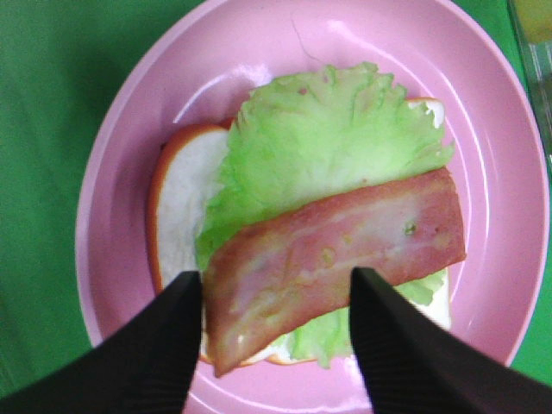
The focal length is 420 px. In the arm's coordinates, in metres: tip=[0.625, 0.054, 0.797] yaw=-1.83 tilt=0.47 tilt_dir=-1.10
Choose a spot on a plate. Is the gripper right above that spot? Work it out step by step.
Plate: at (227, 47)
Going straight down, the gripper lands at: (244, 276)
Error right in the picture: about -0.001 m
Error up in the picture: about 0.082 m
Picture right, in the arm's axes = (cos(yaw), sin(yaw)) = (cos(-1.83), sin(-1.83)) = (-0.256, -0.967)
Picture up, in the arm's axes = (-sin(yaw), cos(yaw)) = (0.967, -0.256)
Move = error right * picture right + error up * picture up = -0.001 * (-0.256, -0.967) + 0.082 * (0.967, -0.256) = (0.080, -0.020) m
Goal = tip + move = (0.625, 0.054) + (0.080, -0.020) = (0.705, 0.034) m
Length of the move = sqrt(0.080^2 + (-0.020)^2) = 0.082 m
Lined up (within 0.02 m)? 0.082 >= 0.02, so no
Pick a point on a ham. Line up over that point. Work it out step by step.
Ham: at (280, 273)
Going straight down, the gripper lands at: (244, 276)
Error right in the picture: about 0.015 m
Error up in the picture: about -0.001 m
Picture right, in the arm's axes = (cos(yaw), sin(yaw)) = (cos(-1.83), sin(-1.83)) = (-0.256, -0.967)
Picture up, in the arm's axes = (-sin(yaw), cos(yaw)) = (0.967, -0.256)
Move = error right * picture right + error up * picture up = 0.015 * (-0.256, -0.967) + (-0.001) * (0.967, -0.256) = (-0.005, -0.014) m
Goal = tip + move = (0.625, 0.054) + (-0.005, -0.014) = (0.620, 0.040) m
Length of the move = sqrt((-0.005)^2 + (-0.014)^2) = 0.015 m
Already lined up (within 0.02 m)? 0.015 < 0.02, so yes
